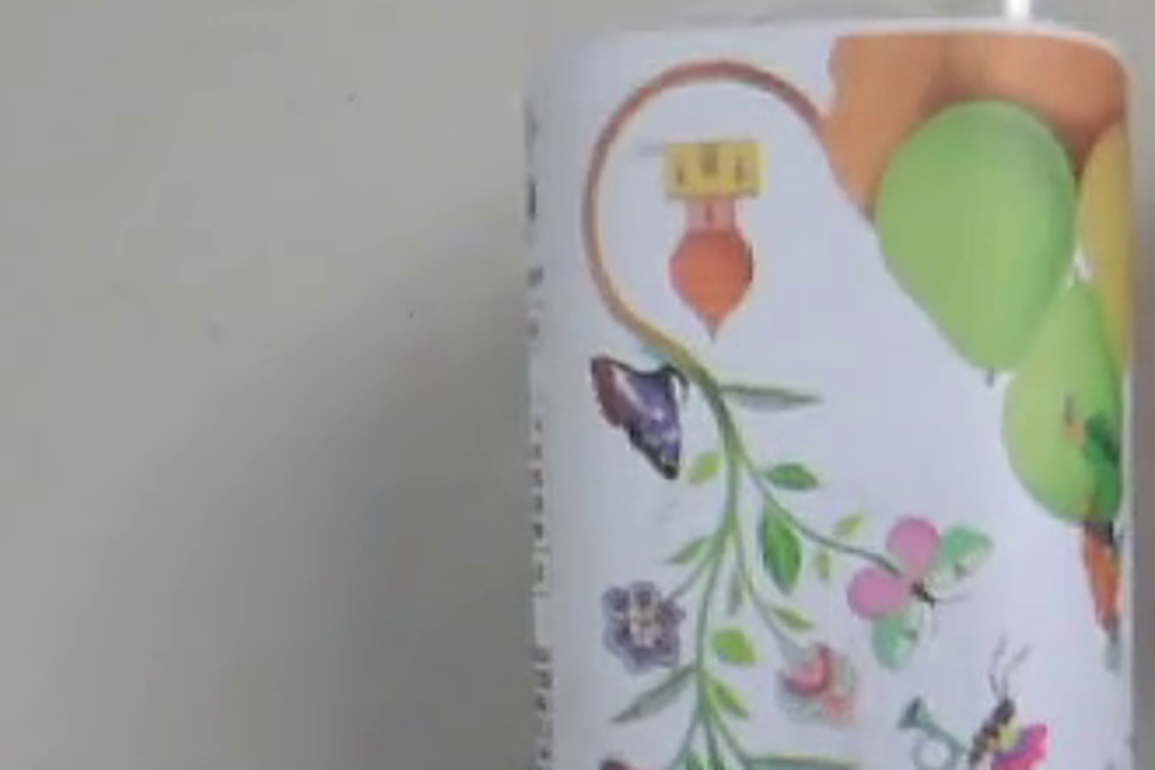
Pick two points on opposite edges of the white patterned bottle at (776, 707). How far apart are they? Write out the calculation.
Physical size ≈ 5.7 cm
Endpoints: (544, 709), (1129, 705)
Size in the image = √((1129 - 544)² + (709 - 705)²) = 585 px
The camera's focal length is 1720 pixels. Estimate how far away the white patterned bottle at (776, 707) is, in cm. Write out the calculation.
Distance = focal length × physical size / size in the image = 1720 × 5.7 / 585 = 16.8 cm
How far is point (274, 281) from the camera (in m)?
0.236
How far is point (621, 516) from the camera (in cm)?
16.3
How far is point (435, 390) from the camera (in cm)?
23.2
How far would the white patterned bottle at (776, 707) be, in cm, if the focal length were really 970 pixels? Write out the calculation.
Distance = focal length × physical size / size in the image = 970 × 5.7 / 585 = 9.5 cm
